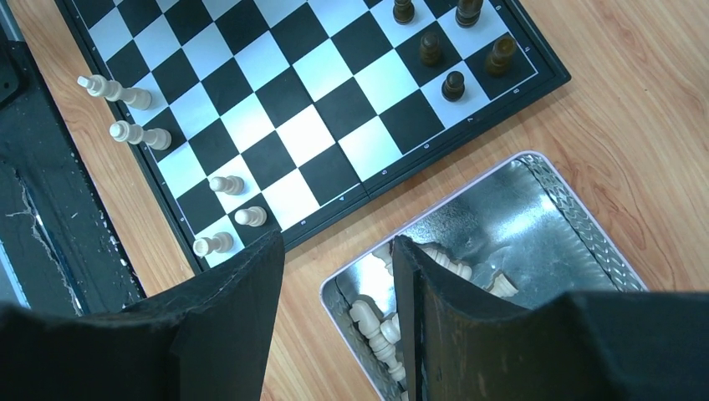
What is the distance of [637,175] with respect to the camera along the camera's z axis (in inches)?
9.73

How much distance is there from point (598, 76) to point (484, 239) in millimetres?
141

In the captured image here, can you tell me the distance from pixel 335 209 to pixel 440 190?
8.1cm

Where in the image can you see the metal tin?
(578, 221)

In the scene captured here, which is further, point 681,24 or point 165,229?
point 165,229

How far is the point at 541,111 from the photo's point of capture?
260 mm

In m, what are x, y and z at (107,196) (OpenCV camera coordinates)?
(-0.233, -0.002, 0.341)

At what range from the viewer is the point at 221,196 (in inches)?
11.49

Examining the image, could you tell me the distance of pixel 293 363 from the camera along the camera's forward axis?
0.986ft

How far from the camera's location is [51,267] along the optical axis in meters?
0.349

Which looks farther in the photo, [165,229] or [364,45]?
[165,229]

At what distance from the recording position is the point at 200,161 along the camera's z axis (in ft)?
0.971

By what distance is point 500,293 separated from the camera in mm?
252

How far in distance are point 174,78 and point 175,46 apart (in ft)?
0.089

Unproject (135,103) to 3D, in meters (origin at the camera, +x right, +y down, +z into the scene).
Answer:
(-0.180, -0.079, 0.296)

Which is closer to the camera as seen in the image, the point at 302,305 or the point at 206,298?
the point at 206,298

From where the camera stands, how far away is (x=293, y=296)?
0.300m

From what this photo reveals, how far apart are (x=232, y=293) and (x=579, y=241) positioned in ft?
0.834
